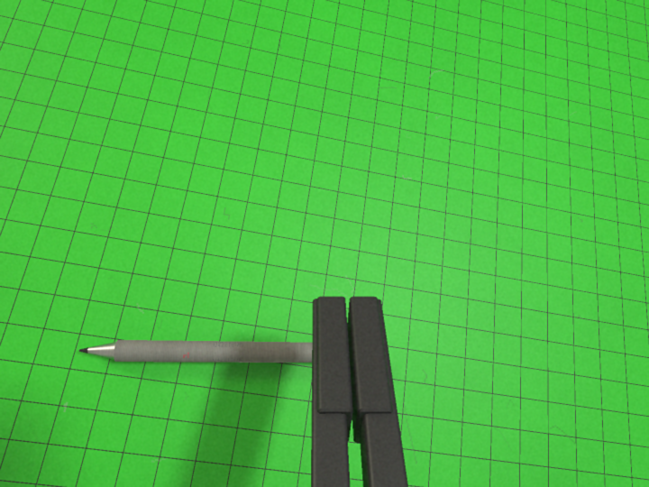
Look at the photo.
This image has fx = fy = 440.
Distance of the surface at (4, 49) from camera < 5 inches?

no

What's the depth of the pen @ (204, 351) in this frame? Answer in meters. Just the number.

0.171

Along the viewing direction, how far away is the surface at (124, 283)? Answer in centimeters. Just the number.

18.0

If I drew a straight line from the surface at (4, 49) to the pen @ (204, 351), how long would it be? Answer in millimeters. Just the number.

163

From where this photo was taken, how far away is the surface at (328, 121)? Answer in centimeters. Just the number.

21.6

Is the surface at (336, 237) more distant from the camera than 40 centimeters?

no

